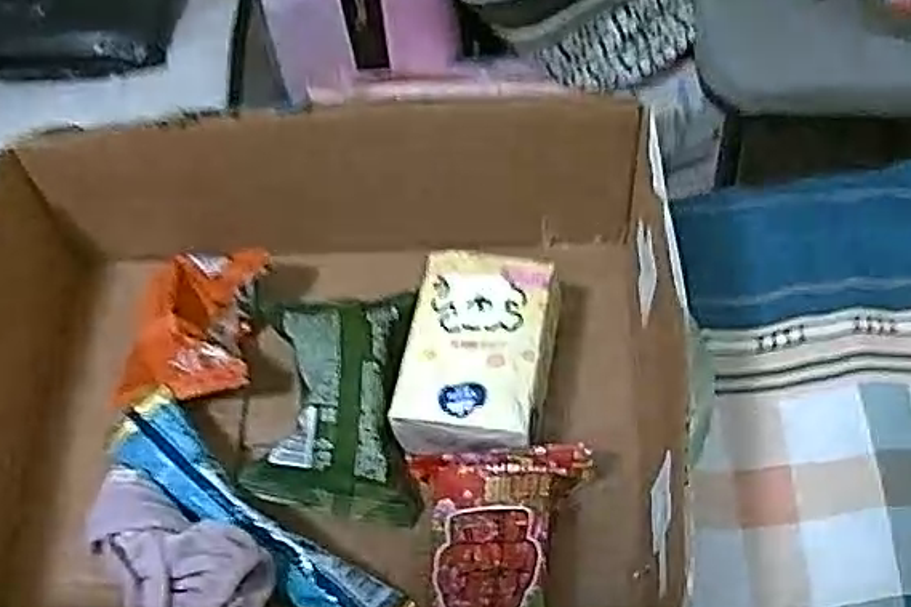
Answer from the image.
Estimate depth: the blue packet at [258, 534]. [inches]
17.1 inches
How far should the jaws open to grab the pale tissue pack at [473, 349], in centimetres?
6.5 centimetres
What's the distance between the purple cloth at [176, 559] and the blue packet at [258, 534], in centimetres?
4.1 centimetres
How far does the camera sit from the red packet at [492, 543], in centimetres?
42.1 centimetres
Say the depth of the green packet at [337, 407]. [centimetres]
44.7 centimetres
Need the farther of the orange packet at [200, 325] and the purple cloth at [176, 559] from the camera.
the orange packet
